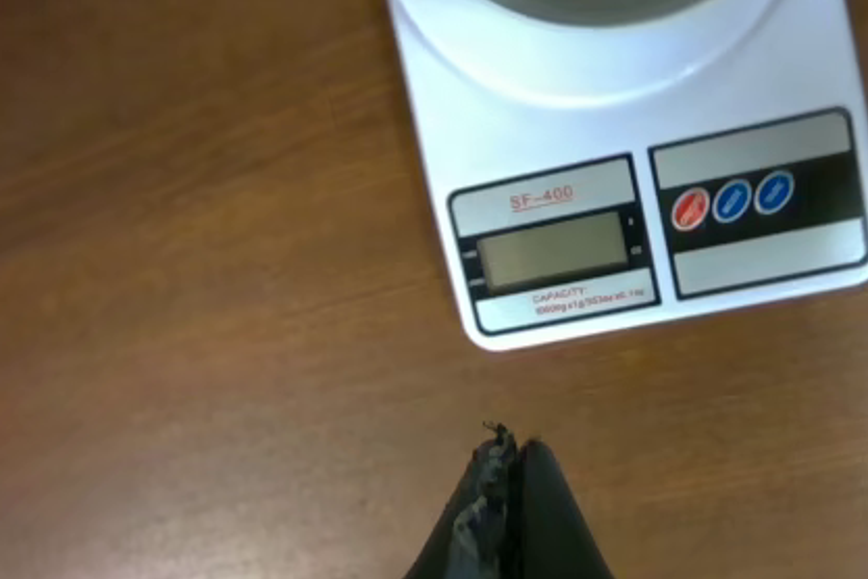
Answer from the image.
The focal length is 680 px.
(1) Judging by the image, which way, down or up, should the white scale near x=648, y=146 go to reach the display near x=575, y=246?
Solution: down
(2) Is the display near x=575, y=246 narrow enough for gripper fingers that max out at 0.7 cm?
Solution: no
